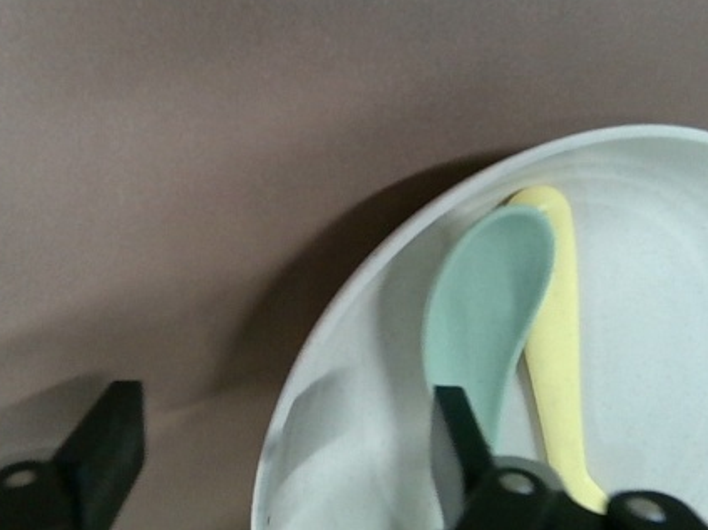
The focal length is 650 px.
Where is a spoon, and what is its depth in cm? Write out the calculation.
Pixel: (484, 300)
Edges: (427, 302), (528, 334)
Span in the image = √((528 - 427)² + (334 - 302)²) = 106 px
True span ≈ 3.0 cm
Depth = focal length · true span / span in the image = 650 · 3.0 / 106 = 18.4 cm
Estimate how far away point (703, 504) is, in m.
0.222
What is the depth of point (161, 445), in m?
0.172
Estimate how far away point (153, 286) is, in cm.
16.1
